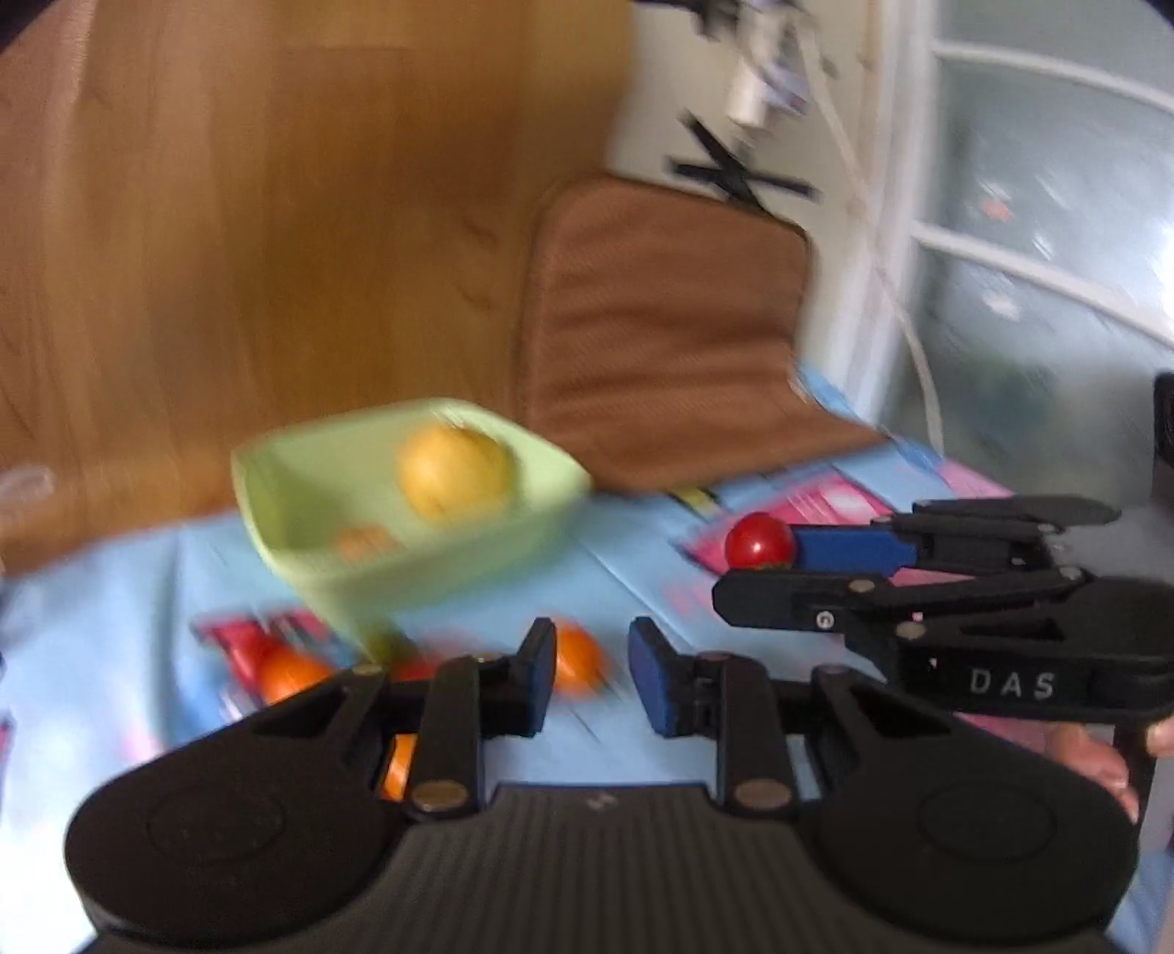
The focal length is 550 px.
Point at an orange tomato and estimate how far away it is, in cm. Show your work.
Position in the image: (577, 657)
Edge pixels: (582, 626), (583, 697)
Span in the image = √((583 - 582)² + (697 - 626)²) = 71 px
Real span ≈ 3.0 cm
Distance from the camera = focal length × real span / span in the image = 550 × 3.0 / 71 = 23.2 cm
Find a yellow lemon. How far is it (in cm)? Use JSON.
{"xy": [453, 474], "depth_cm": 29.3}
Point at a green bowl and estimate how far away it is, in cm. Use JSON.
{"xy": [410, 569], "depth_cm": 22.7}
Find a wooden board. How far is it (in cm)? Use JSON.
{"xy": [293, 219], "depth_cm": 28.5}
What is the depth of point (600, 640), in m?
0.253
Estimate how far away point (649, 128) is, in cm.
40.1
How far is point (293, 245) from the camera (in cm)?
29.5
